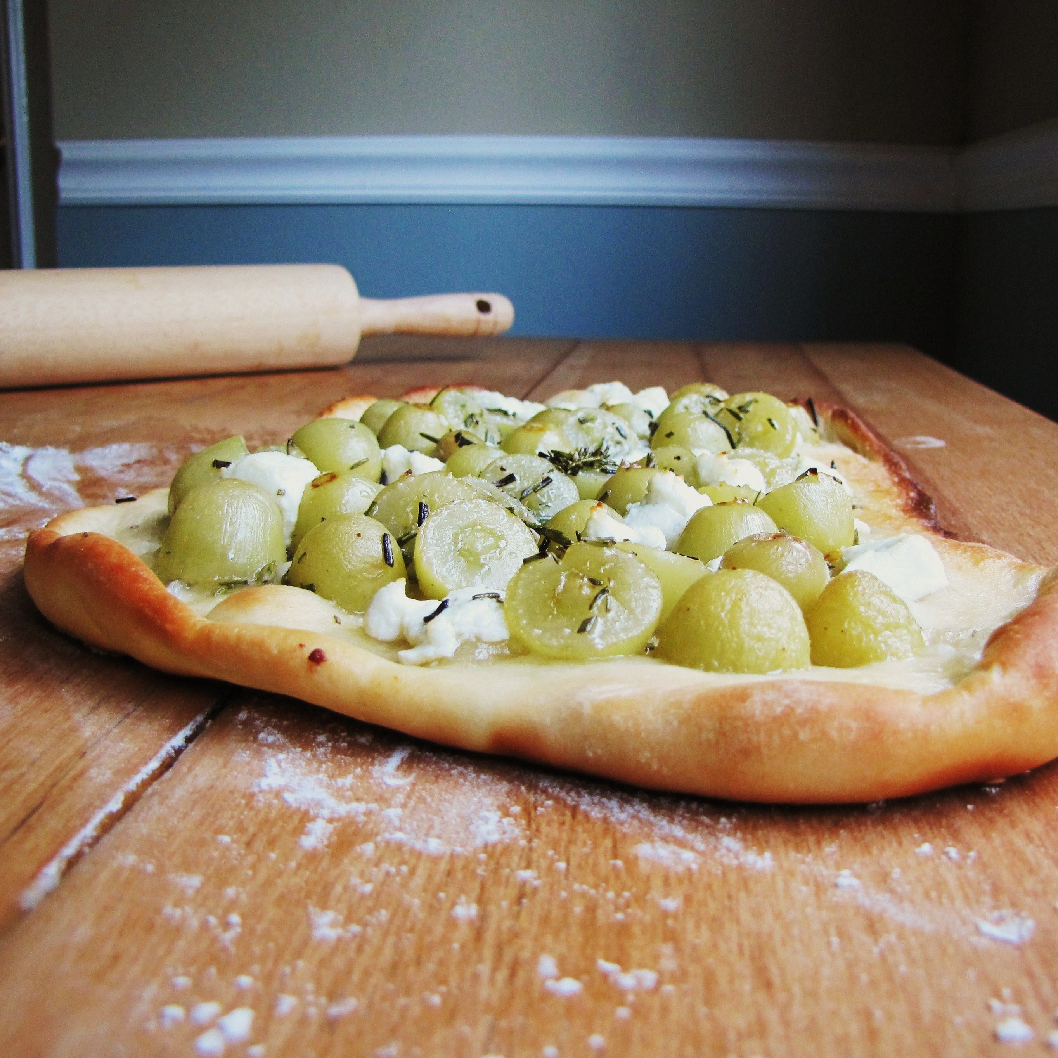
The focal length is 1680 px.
**Question:** The spot at 818,648 is how far from the camera?
**Answer:** 234 millimetres or so.

**Question:** distance from camera to the spot at 842,797?
**Answer:** The spot at 842,797 sits about 219 millimetres away.

**Question:** Depth to the green grape half at 584,604, please.
**Answer:** 234 millimetres, roughly.

**Question:** Give an estimate of the distance between the white cheese dollop at 437,629 and the green grape half at 584,604.
**Answer:** Roughly 21 millimetres in a straight line.

**Question:** How far does the camera sit from the white cheese dollop at 437,629?
**Answer:** The depth is 235 millimetres.

